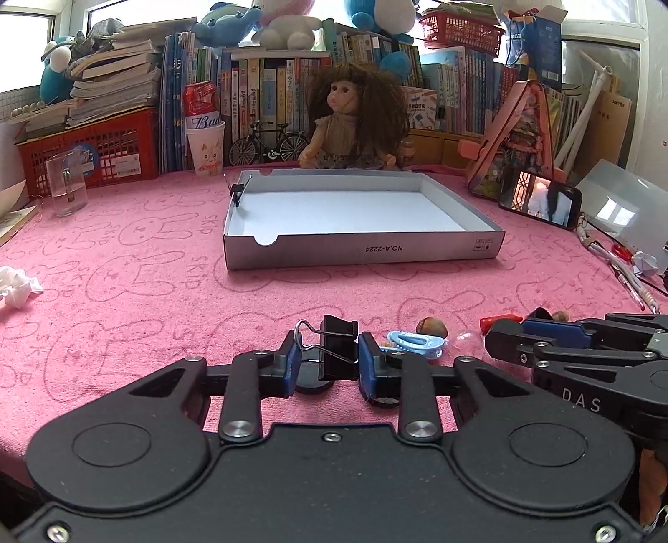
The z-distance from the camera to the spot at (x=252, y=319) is 23 cm.
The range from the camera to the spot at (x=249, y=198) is 44 cm.
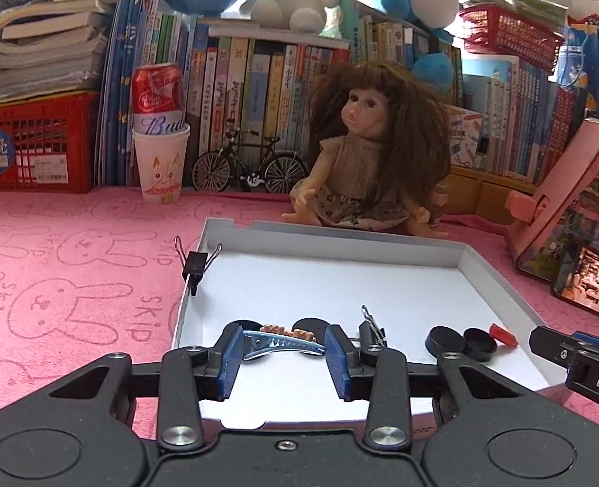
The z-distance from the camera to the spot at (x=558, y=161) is 43 cm.
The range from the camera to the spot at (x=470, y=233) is 54 cm.
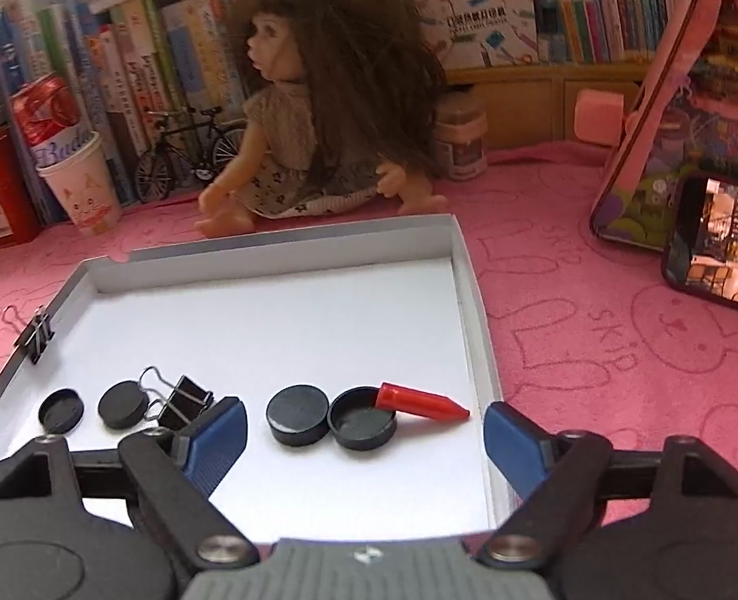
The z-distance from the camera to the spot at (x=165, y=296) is 36 cm.
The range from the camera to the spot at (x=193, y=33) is 46 cm.
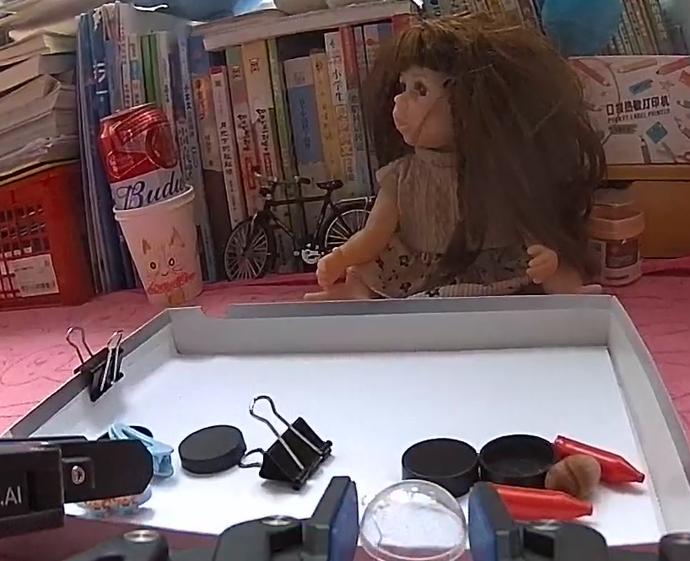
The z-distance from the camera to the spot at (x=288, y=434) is 28 cm.
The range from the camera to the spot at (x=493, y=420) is 30 cm.
